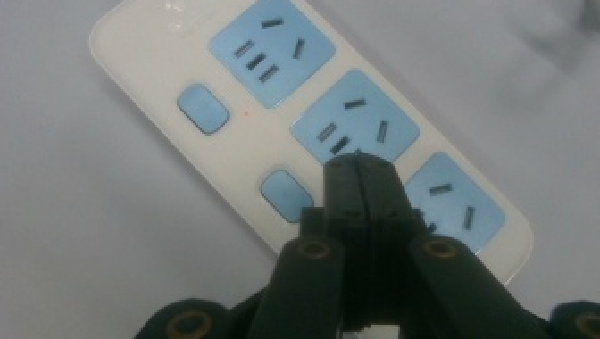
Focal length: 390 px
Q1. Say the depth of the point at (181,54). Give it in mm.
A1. 138 mm from the camera.

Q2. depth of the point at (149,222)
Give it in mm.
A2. Approximately 159 mm.

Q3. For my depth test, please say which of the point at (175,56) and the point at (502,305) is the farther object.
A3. The point at (175,56), it's more distant.

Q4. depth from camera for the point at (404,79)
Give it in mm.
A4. 170 mm, roughly.

